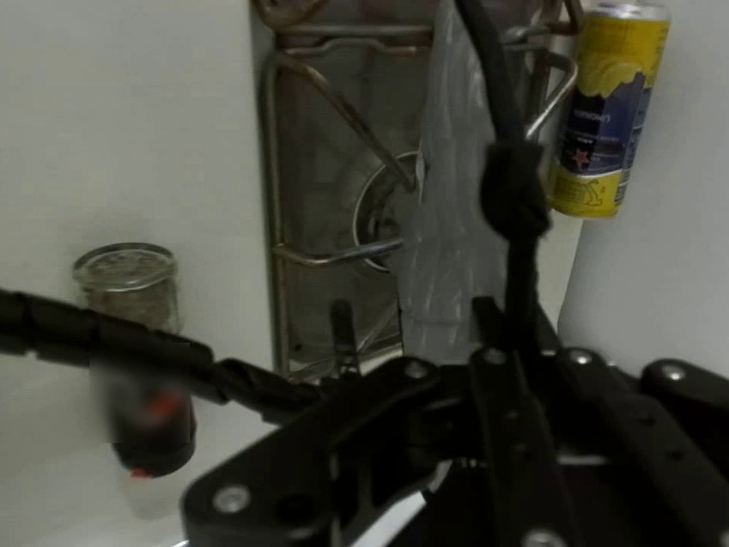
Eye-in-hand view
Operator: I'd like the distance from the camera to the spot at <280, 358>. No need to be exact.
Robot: approx. 36 cm
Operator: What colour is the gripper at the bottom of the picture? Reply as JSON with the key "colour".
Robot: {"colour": "black"}
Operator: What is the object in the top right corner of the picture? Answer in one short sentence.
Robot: It is a drinks can.
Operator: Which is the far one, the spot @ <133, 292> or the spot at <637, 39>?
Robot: the spot at <637, 39>
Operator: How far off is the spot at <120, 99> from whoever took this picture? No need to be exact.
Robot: approx. 25 cm
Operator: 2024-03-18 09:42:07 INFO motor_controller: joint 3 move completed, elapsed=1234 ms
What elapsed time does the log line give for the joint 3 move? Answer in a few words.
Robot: 1234 ms
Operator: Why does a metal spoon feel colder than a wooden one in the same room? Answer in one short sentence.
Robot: Metal conducts heat away from your hand faster than wood does.
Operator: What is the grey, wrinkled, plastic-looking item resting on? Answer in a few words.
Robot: A metal rack over a burner
